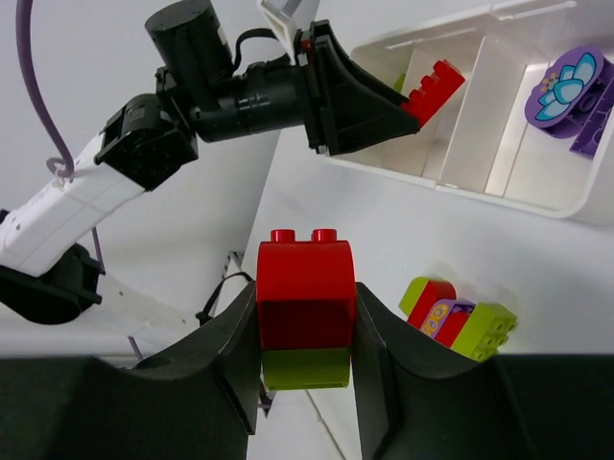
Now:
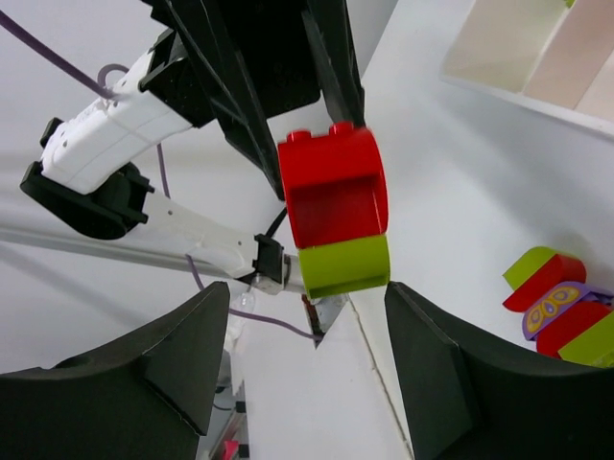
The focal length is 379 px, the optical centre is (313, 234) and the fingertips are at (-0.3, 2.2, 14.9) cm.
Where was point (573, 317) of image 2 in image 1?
[448, 327]
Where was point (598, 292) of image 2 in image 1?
[461, 304]
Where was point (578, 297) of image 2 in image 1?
[448, 310]
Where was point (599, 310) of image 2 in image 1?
[463, 317]
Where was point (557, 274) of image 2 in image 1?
[433, 296]
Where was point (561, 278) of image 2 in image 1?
[436, 299]
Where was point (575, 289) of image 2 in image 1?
[445, 305]
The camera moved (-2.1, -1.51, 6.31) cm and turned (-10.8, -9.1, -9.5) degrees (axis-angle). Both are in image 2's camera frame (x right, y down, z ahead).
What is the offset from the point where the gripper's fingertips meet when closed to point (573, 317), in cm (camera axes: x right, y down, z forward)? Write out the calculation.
In image 1: (448, 327)
Lens distortion: small
Without the rotation = (448, 327) rotated by (10.8, 9.1, 9.5) degrees = (502, 284)
Shift in x = 502 - 573 = -71 px
Pixels from centre = 502 - 313 = 189 px
Depth = (focal length * move right - pixels from centre * move ahead) / shift = (379 * (-2.1) - 189 * 6.31) / (-71) = (-795.9 - 1192.59) / (-71) = -1988.49 / (-71) = 28.0 cm
Right of the camera ≈ 19.4 cm
Down from the camera ≈ 6.2 cm
From the fingertips = (right, down, depth) - fingertips = (19.4, 6.2, 28.0) - (-0.3, 2.2, 14.9) = (19.7, 4.0, 13.1) cm
Would the fingertips close on that exact spot? no
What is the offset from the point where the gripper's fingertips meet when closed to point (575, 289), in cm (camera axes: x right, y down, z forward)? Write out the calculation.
In image 1: (445, 305)
Lens distortion: small
Without the rotation = (445, 305) rotated by (10.8, 9.1, 9.5) degrees = (504, 262)
Shift in x = 504 - 575 = -71 px
Pixels from centre = 504 - 313 = 191 px
Depth = (focal length * move right - pixels from centre * move ahead) / shift = (379 * (-2.1) - 191 * 6.31) / (-71) = (-795.9 - 1205.21) / (-71) = -2001.11 / (-71) = 28.2 cm
Right of the camera ≈ 19.7 cm
Down from the camera ≈ 4.2 cm
From the fingertips = (right, down, depth) - fingertips = (19.7, 4.2, 28.2) - (-0.3, 2.2, 14.9) = (20.0, 2.0, 13.3) cm
Would the fingertips close on that exact spot? no
